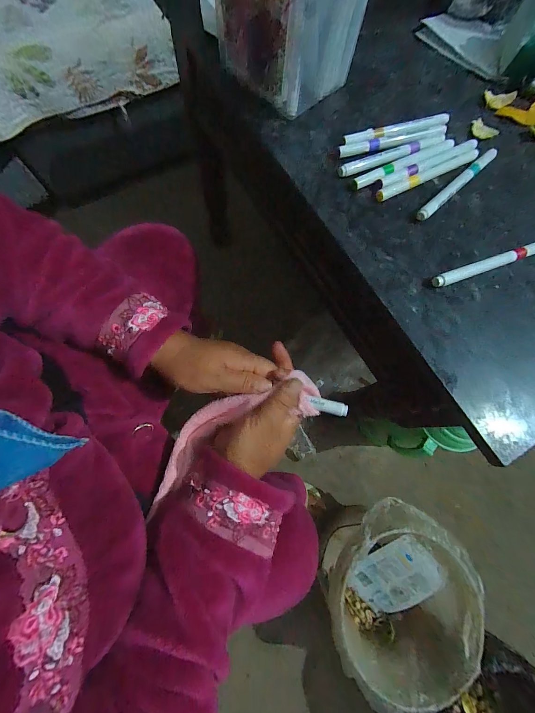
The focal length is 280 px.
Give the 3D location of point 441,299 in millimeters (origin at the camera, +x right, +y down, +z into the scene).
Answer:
(170, -58, 272)

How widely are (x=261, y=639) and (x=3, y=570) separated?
0.804 meters

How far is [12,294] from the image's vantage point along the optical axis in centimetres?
26.0

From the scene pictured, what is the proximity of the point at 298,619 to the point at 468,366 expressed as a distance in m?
0.838

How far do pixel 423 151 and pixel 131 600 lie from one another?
51.1cm

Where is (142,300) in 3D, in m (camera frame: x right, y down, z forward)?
(-0.127, -0.058, 0.280)

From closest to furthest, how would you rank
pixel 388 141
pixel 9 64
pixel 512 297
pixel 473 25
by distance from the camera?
pixel 512 297 < pixel 388 141 < pixel 473 25 < pixel 9 64

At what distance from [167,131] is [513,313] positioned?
3.356 feet

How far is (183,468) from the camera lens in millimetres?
301

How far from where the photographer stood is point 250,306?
1.148 metres

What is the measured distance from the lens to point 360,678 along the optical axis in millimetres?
478

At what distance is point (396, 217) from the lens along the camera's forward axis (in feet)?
0.962

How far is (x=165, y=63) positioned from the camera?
68.3cm

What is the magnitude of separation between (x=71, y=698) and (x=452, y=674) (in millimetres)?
661

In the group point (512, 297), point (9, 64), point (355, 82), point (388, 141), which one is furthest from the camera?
point (9, 64)

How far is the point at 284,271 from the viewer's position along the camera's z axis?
1.043 meters

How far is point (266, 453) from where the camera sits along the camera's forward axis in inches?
10.29

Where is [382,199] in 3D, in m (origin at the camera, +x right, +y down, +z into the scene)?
(0.123, -0.170, 0.293)

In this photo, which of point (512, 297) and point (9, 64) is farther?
point (9, 64)

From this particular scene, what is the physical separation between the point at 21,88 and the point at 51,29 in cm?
14.1

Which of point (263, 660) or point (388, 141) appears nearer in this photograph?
point (388, 141)

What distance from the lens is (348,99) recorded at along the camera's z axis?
337mm

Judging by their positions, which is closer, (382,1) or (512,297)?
(512,297)
